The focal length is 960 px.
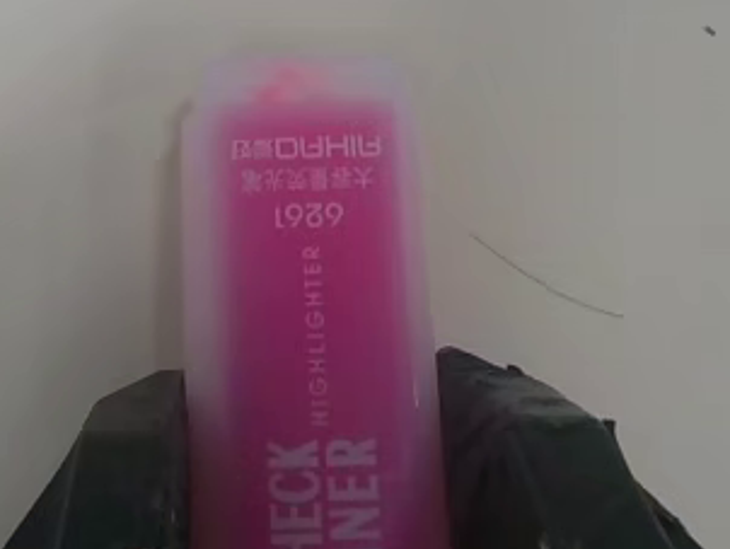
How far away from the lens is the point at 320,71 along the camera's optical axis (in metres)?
0.11

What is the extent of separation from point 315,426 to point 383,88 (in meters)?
0.04

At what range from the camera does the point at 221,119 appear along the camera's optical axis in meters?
0.10

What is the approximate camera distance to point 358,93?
10.6cm

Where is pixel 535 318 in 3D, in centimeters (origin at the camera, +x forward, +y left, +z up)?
(9.5, -1.6, -0.4)

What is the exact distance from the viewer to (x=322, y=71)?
0.11 m

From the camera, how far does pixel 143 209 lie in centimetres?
9.8

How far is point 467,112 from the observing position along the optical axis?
103 mm

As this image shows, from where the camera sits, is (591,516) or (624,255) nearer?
(591,516)

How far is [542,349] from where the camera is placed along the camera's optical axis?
0.09 meters

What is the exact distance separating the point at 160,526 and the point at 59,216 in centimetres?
4.1

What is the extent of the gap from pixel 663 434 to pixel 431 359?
0.074ft

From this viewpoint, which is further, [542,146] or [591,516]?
[542,146]

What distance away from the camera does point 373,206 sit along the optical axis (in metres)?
0.10

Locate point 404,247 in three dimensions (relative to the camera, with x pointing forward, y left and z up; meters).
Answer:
(0.099, -0.004, 0.003)

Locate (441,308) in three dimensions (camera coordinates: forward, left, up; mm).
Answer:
(94, -7, -3)

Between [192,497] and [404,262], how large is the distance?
3.2 centimetres

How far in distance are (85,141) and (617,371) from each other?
0.06 m

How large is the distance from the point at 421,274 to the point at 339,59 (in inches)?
1.00

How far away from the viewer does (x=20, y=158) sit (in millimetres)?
101
